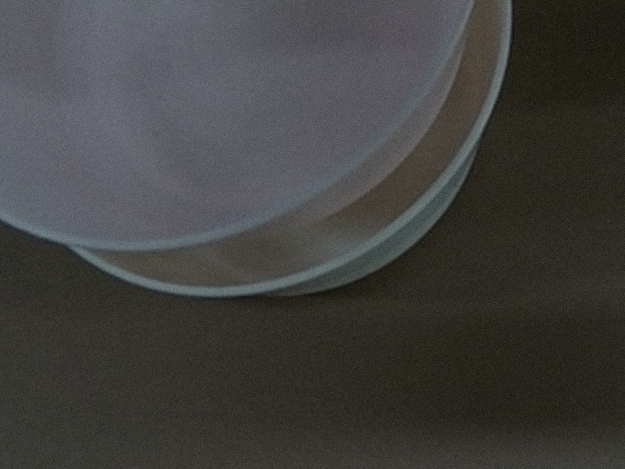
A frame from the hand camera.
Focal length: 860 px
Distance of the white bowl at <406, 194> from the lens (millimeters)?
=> ~200mm
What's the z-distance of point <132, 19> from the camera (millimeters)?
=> ~215mm
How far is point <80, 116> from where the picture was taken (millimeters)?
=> ~200mm
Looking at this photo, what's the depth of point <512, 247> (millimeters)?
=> ~206mm
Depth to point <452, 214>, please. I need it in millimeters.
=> ~213mm
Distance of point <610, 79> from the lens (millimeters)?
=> ~215mm
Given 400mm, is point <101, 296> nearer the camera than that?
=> Yes
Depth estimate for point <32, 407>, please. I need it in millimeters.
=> ~224mm
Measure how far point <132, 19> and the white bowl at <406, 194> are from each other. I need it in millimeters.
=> ~78mm
